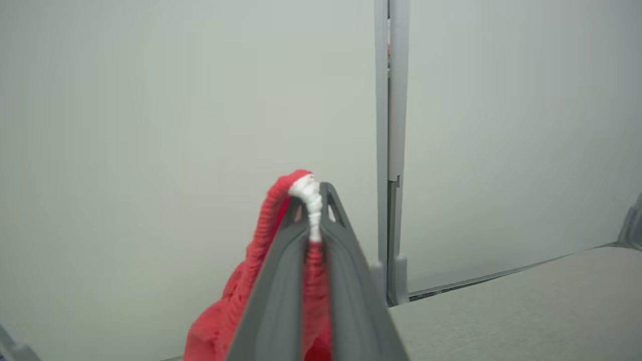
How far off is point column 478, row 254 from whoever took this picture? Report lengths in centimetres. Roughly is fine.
It's 78 centimetres away.
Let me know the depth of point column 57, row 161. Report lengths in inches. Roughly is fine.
About 19 inches.
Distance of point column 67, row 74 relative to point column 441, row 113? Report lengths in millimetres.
Somewhere around 796 millimetres.
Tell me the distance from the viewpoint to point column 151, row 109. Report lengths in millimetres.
490 millimetres or so.
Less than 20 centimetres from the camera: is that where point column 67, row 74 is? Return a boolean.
False
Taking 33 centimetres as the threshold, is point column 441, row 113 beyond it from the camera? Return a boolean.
True
